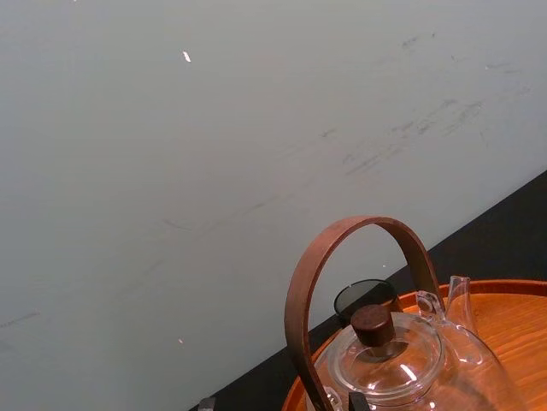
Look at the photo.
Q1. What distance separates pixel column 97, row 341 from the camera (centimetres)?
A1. 37.7 centimetres.

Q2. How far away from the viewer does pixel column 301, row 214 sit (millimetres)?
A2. 419 millimetres.

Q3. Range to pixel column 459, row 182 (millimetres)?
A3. 487 millimetres.

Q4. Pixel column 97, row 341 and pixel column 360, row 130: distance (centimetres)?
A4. 39.4 centimetres.

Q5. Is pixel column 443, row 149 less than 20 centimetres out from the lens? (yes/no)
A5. No.

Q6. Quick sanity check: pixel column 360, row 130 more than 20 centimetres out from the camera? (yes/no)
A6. Yes.

